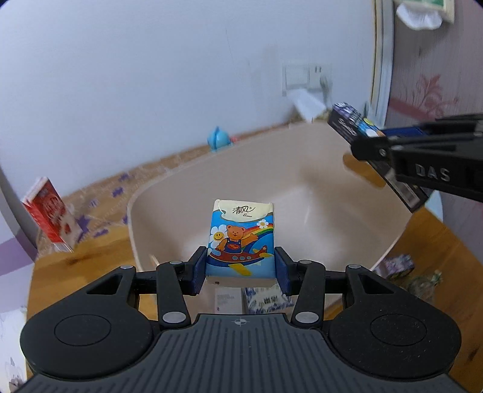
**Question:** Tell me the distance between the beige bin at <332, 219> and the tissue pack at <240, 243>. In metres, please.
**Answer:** 0.226 m

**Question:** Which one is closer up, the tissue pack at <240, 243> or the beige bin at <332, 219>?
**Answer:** the tissue pack

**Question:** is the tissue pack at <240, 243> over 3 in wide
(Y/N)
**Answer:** N

